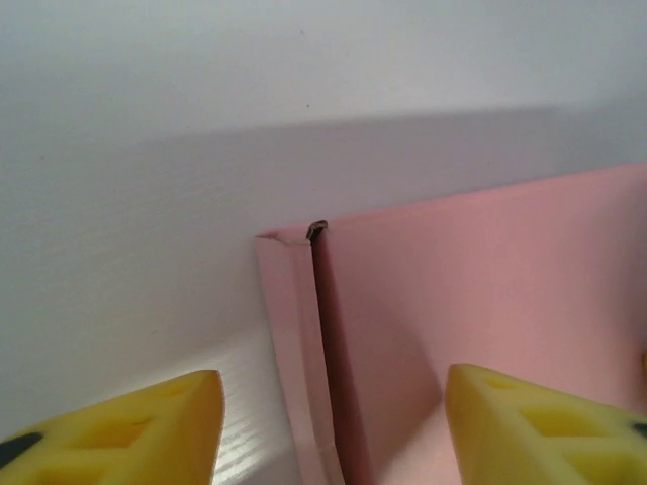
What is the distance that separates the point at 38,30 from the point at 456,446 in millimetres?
138

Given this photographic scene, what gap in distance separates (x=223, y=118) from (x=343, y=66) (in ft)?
0.152

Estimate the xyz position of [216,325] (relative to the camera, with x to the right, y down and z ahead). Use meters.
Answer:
(-0.030, 0.024, 0.116)

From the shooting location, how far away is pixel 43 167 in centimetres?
9.6

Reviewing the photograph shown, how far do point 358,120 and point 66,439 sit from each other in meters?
0.117

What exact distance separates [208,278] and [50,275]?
39 mm

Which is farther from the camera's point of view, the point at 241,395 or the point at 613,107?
the point at 613,107

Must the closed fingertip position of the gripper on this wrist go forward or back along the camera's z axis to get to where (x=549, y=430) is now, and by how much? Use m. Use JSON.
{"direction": "back", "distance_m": 0.022}

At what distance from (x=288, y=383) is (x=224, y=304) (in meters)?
0.029

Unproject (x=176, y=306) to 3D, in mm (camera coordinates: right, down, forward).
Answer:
(-40, 18, 111)

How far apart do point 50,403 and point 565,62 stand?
0.797 feet

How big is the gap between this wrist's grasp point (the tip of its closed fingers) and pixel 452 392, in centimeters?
2.8

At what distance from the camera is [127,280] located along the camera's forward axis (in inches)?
4.12

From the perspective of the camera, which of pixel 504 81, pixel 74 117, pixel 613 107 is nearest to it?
pixel 74 117

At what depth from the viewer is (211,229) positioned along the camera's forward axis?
11.5 centimetres

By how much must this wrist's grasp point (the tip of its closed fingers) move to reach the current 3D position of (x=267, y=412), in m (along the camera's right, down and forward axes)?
(-0.018, 0.019, 0.030)

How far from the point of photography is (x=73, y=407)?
100mm

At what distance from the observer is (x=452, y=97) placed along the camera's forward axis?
0.156 m

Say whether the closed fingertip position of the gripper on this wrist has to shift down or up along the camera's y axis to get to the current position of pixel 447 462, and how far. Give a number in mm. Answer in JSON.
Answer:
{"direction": "down", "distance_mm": 24}

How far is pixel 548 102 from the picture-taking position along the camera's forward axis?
18.4 cm

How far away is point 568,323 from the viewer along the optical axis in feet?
0.433

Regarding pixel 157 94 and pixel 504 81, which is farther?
pixel 504 81

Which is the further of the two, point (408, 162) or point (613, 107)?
point (613, 107)

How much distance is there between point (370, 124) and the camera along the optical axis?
0.139 m

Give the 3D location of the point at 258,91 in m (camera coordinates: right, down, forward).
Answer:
(-0.019, -0.046, 0.120)

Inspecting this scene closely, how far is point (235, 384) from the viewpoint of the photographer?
119mm

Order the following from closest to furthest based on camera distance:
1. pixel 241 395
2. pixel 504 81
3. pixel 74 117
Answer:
pixel 74 117 → pixel 241 395 → pixel 504 81
